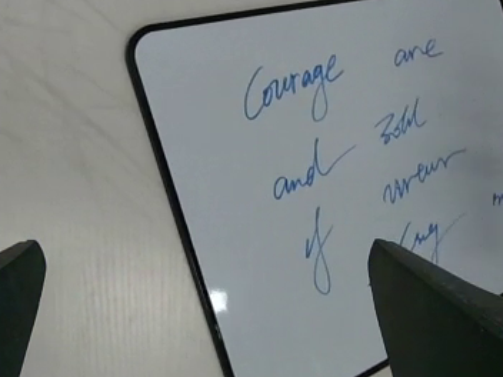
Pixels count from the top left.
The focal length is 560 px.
Looking down the gripper's axis, how far ahead of the tips is the board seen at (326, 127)?
9.7 inches
sideways move needed to align with the board?
right: 3.8 inches
